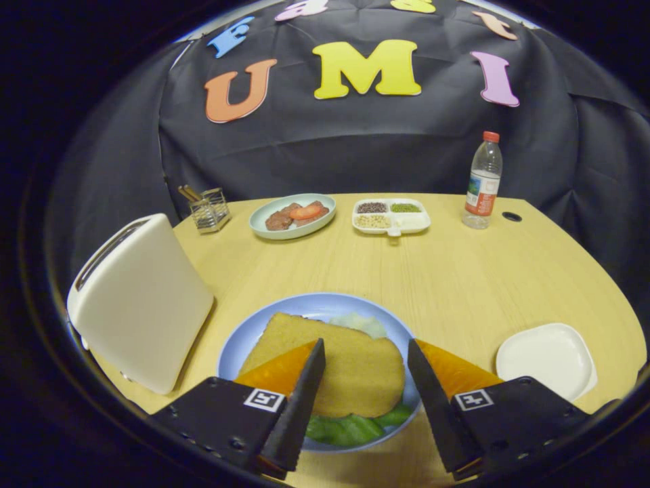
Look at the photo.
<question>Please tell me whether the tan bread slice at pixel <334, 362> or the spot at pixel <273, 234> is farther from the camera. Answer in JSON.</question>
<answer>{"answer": "spot at pixel <273, 234>"}</answer>
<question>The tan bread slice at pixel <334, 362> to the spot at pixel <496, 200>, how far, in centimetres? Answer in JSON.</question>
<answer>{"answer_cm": 67.7}</answer>
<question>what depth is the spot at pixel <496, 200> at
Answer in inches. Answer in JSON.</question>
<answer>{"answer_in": 19.7}</answer>
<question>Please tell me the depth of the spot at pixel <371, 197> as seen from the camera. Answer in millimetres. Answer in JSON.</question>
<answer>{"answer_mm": 603}</answer>
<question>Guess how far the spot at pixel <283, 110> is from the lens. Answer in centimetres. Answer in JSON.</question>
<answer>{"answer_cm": 62.1}</answer>
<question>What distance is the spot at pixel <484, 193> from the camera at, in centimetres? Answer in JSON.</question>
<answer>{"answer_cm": 32.7}</answer>
